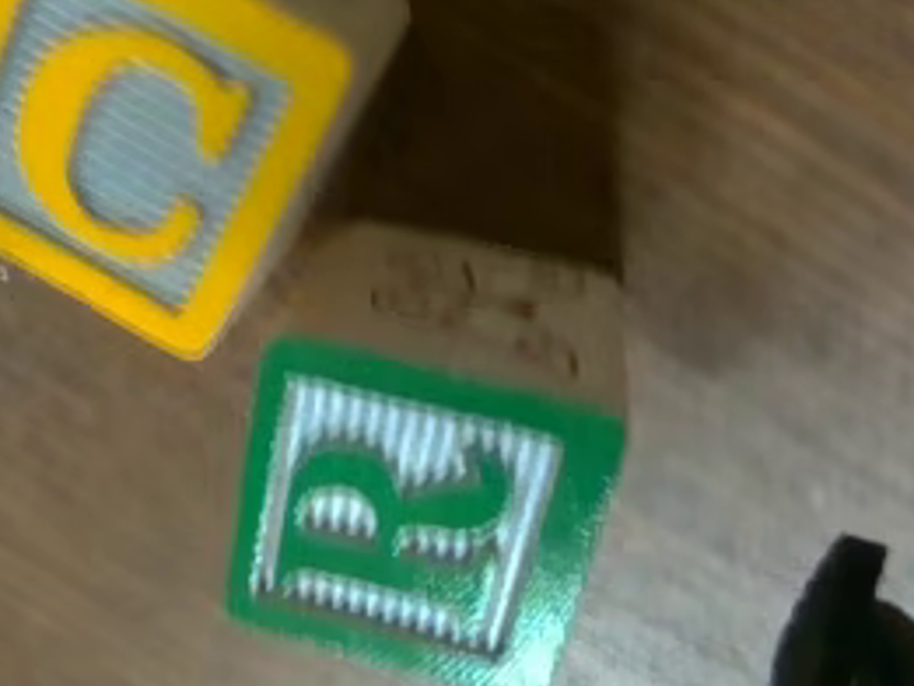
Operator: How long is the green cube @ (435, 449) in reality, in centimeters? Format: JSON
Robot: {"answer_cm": 4}
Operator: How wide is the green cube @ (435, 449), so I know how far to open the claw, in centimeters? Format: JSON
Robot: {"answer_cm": 3}
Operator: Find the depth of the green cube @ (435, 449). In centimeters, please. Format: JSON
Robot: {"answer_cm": 9}
